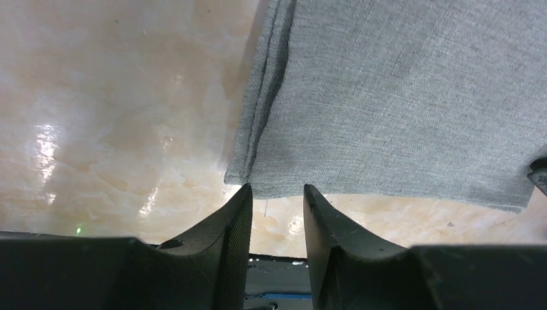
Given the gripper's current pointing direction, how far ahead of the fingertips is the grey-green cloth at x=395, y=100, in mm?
Approx. 40mm.
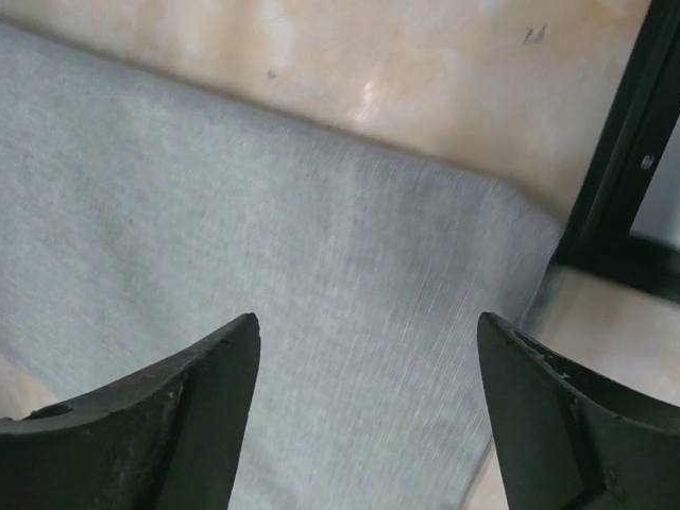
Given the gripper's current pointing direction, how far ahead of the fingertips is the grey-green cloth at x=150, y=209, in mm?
Approx. 93mm.
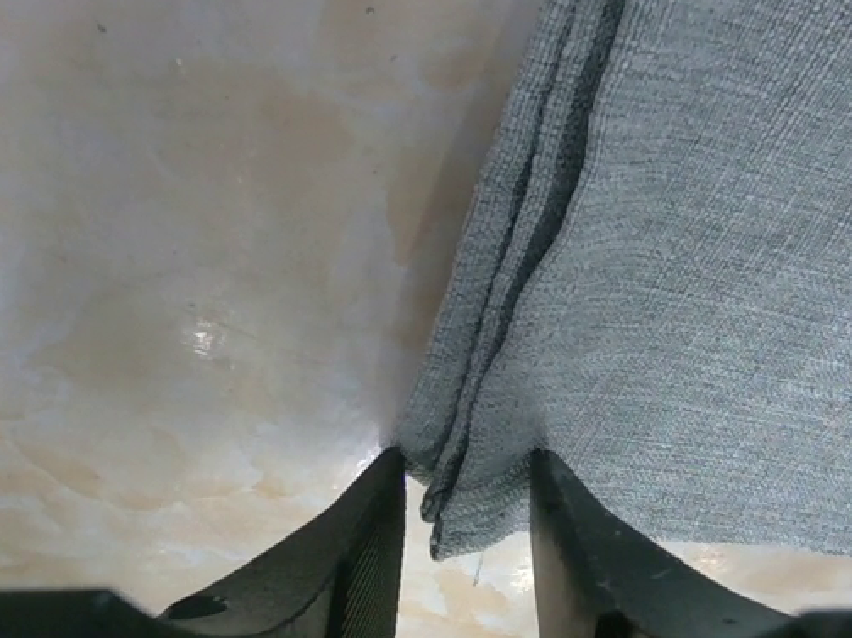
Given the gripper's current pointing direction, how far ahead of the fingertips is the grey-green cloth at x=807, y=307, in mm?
Approx. 16mm.
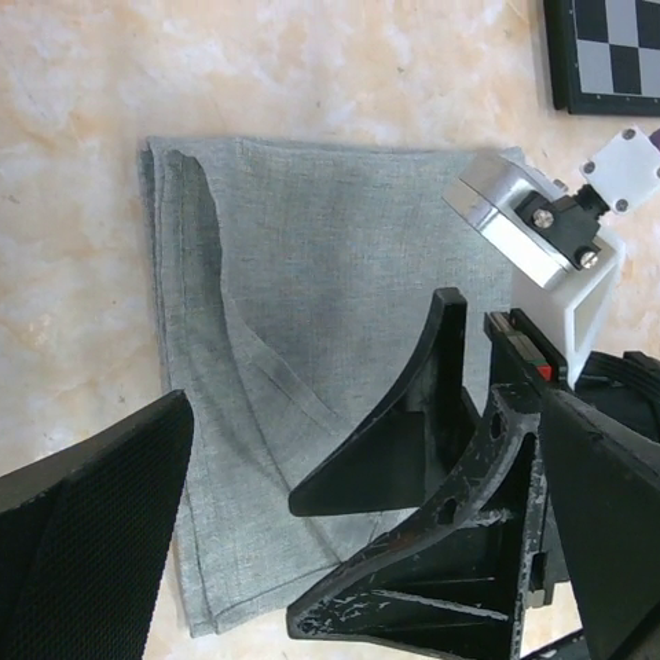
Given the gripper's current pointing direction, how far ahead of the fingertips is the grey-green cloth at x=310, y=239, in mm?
Approx. 166mm.
